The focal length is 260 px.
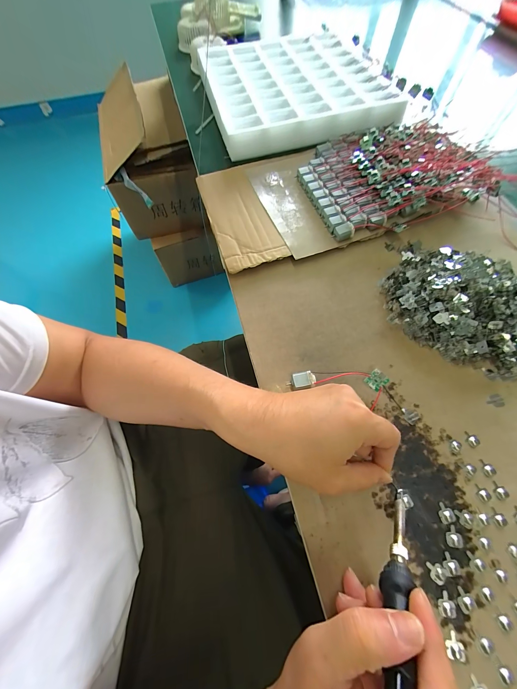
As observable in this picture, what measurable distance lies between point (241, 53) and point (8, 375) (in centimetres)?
66.3

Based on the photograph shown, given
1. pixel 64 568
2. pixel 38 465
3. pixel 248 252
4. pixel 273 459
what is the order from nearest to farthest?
1. pixel 273 459
2. pixel 64 568
3. pixel 38 465
4. pixel 248 252

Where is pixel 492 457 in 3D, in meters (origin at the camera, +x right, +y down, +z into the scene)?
(0.222, 0.107, 0.244)

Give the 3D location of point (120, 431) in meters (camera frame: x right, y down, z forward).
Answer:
(-0.181, 0.115, 0.339)

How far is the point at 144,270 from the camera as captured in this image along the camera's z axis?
127.0cm

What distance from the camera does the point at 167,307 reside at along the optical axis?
1354 mm

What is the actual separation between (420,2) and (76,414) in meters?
1.455

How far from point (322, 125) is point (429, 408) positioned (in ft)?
1.483

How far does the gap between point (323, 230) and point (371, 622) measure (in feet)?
1.254

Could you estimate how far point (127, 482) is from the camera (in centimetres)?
30.9

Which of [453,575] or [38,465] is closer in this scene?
[453,575]

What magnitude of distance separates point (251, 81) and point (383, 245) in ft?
1.376

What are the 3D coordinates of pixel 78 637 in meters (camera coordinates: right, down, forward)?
(-0.144, 0.234, 0.205)

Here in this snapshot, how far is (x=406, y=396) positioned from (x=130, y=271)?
1382 mm

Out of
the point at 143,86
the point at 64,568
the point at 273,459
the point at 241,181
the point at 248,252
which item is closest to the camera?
the point at 273,459

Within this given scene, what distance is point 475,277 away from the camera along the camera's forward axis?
287 millimetres

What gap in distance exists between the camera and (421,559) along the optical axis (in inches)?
8.49

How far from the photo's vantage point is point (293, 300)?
0.327 metres

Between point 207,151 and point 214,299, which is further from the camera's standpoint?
point 214,299

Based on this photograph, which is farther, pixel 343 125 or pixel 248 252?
pixel 343 125

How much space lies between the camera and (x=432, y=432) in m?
0.255

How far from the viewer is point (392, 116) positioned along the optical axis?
0.428 metres

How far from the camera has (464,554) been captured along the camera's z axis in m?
0.216
